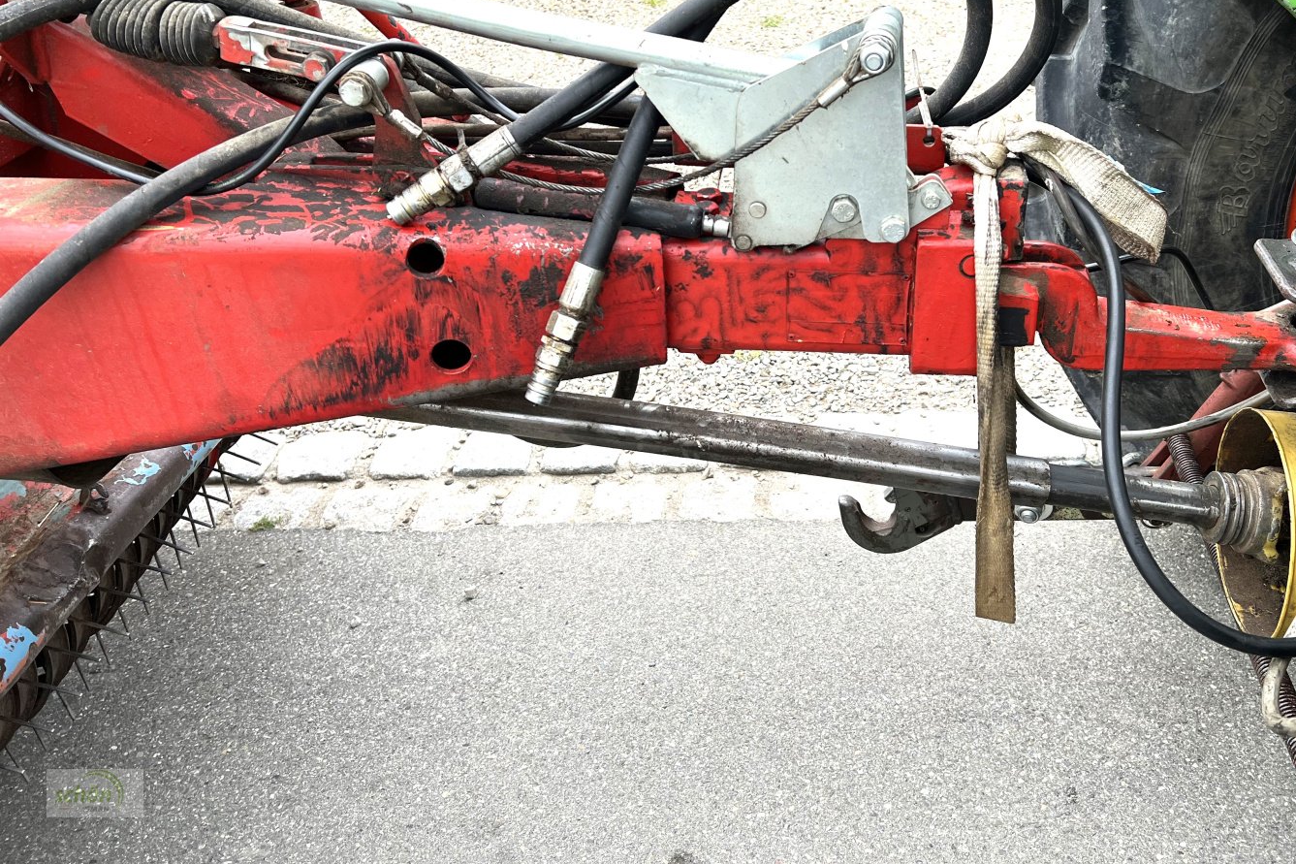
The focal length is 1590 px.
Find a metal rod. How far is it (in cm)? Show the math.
Position in the image: (806, 449)
Opposite edges: (390, 411), (1215, 504)
Apparent size = √((1215 − 390)² + (504 − 411)²) = 830 px
Real size ≈ 80.2 cm
Depth = focal length × real size / apparent size = 1590 × 80.2 / 830 = 153.6 cm
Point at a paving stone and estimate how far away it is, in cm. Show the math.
Position in the image: (371, 507)
Opposite edges: (323, 515), (423, 494)
Apparent size = √((423 − 323)² + (515 − 494)²) = 102 px
Real size ≈ 14.4 cm
Depth = focal length × real size / apparent size = 1590 × 14.4 / 102 = 224.5 cm
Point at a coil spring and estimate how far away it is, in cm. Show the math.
Position in the image: (159, 28)
Opposite edges: (92, 17), (214, 38)
Apparent size = √((214 − 92)² + (38 − 17)²) = 124 px
Real size ≈ 10.5 cm
Depth = focal length × real size / apparent size = 1590 × 10.5 / 124 = 134.6 cm
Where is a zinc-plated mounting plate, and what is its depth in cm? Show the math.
Position in the image: (818, 150)
Opposite edges: (641, 85), (945, 191)
Apparent size = √((945 − 641)² + (191 − 85)²) = 322 px
Real size ≈ 25.7 cm
Depth = focal length × real size / apparent size = 1590 × 25.7 / 322 = 126.9 cm
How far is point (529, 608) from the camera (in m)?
2.030
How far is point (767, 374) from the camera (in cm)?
256.3
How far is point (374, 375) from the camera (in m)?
1.351
